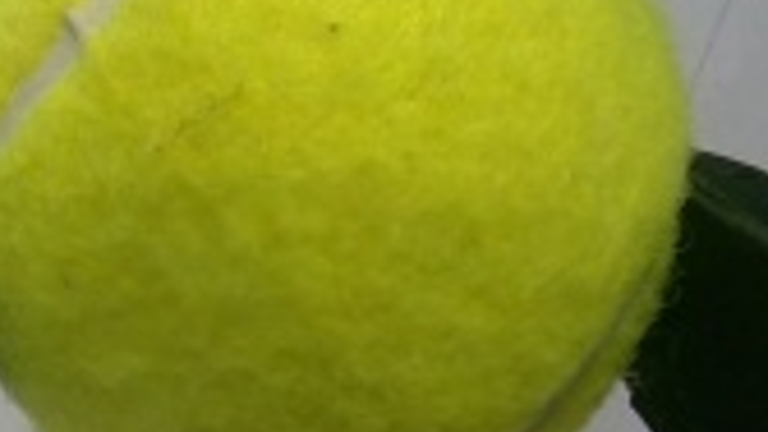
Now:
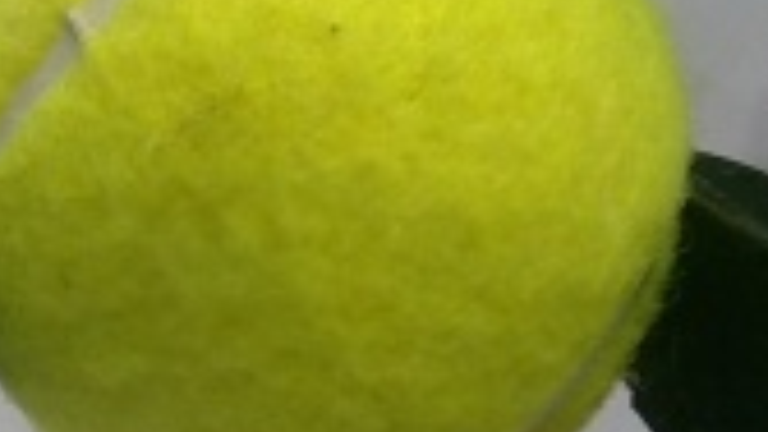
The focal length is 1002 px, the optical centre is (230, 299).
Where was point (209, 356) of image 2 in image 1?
moved
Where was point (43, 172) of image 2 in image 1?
moved
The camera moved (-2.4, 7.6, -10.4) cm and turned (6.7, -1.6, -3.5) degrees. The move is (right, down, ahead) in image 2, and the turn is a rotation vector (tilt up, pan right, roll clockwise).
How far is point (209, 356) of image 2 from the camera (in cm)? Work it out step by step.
Same point in image 1: it moved, so can't triangulate
Depth ~ 8.2 cm
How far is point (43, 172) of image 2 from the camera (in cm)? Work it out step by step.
Same point in image 1: it moved, so can't triangulate
Depth ~ 8.1 cm
